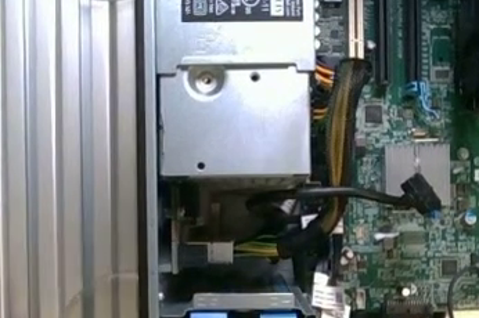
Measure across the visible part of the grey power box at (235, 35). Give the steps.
True size ≈ 6.5 cm
Endpoints: (157, 35), (313, 35)
Size in pixels = 313 - 157 = 156 px
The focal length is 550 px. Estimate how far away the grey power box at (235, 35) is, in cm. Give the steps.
Depth = focal length * true size / size in pixels = 550 * 6.5 / 156 = 22.9 cm
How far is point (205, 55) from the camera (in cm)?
22.6
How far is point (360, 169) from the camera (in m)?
0.376
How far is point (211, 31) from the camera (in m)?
0.226
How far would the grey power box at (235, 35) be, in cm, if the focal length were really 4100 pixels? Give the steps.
Depth = focal length * true size / size in pixels = 4100 * 6.5 / 156 = 170.8 cm
